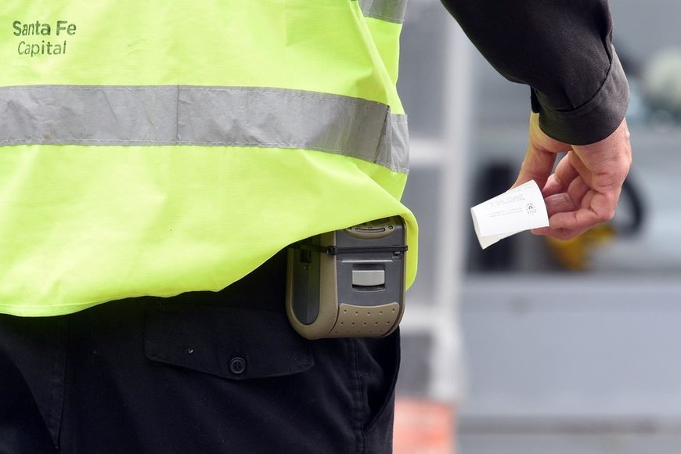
Distance of the white paper receipt from the lens, in cm? No need to be exact.
135
Distance of the spot at column 269, row 344 from the lens, in cm? No need to be exact.
125
Distance of the spot at column 328, row 50 from the lens, in cm? No need to be exact.
123
Distance of the handheld ticket printer from the lens, in cm? No need to be exact.
126
Distance of the pocket flap from the lens, in cm? No need to be exact.
124
Distance of the jacket cuff from the lens, in cm? No need to be exact.
126
At what distance from the camera does the spot at column 353, row 322 appear, in cm? No need to be exact.
126
